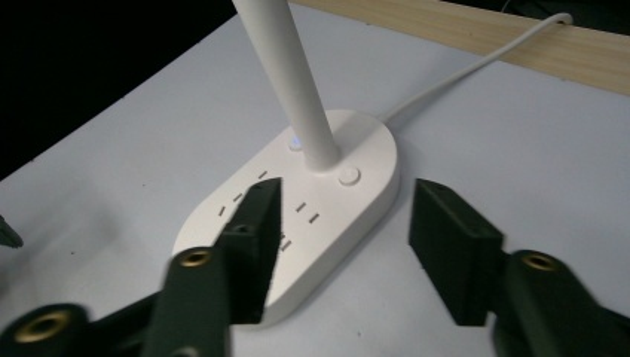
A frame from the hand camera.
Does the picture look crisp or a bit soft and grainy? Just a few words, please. A bit soft and grainy
Between point 510,24 and the button at 346,176, what's closest to the camera? Use a full sentence. Between point 510,24 and the button at 346,176, the lens is nearest to the button at 346,176.
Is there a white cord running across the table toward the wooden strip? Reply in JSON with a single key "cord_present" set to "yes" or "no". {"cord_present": "yes"}
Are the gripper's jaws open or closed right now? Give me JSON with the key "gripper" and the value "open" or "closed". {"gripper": "open"}
